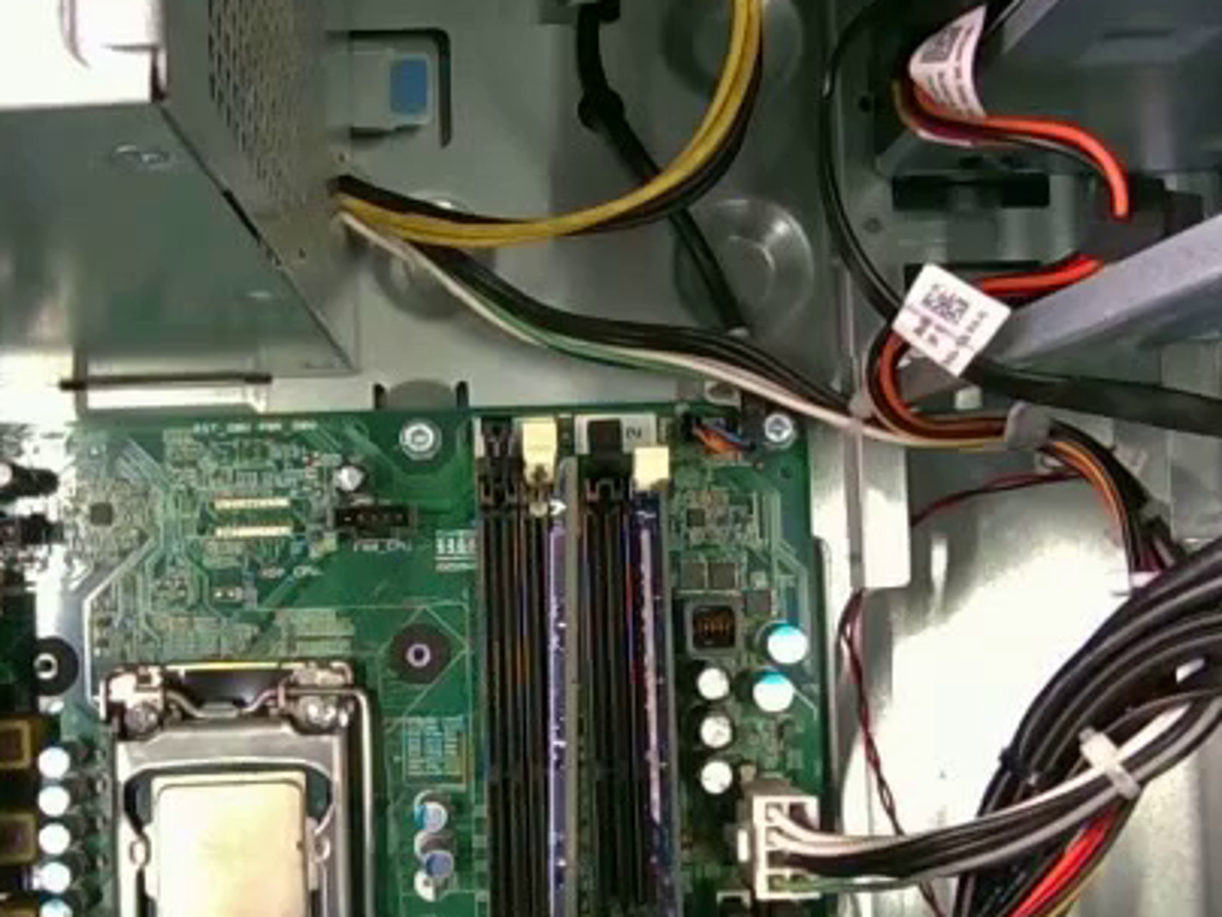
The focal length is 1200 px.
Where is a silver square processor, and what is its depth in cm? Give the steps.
Pixel: (228, 882)
Edges: (148, 862), (305, 853)
Size in pixels = sqrt((305 - 148)^2 + (862 - 853)^2) = 157 px
Physical size ≈ 3.1 cm
Depth = focal length * physical size / size in pixels = 1200 * 3.1 / 157 = 23.7 cm
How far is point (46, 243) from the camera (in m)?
0.15
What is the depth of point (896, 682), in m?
0.26
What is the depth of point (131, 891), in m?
0.23
